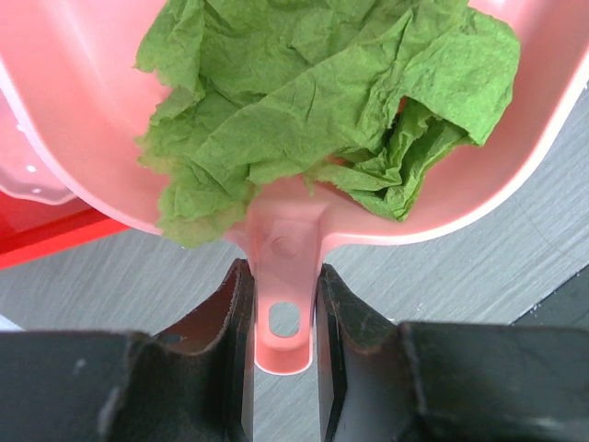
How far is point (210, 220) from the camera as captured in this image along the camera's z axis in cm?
11.4

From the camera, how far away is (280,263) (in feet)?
0.413

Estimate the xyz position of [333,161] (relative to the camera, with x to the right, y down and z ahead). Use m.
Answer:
(0.012, -0.019, 0.109)

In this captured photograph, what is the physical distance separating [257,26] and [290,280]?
81mm

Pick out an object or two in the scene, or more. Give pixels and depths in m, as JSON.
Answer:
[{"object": "dustpan", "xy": [55, 120], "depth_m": 0.099}]

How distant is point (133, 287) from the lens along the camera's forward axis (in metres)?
0.414

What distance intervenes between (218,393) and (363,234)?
0.070m

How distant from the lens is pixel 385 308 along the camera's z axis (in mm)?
380

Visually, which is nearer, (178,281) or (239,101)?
(239,101)

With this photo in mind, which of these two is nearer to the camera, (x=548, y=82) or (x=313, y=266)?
(x=548, y=82)

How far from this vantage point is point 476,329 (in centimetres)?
3.5

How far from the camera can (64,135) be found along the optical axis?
102mm

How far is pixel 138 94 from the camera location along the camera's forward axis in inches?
4.50

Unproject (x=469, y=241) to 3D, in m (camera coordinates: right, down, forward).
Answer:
(0.167, 0.018, 0.343)

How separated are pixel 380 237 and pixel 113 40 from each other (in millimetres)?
100

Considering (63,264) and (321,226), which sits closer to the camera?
(321,226)

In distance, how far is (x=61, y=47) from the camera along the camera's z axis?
99 mm
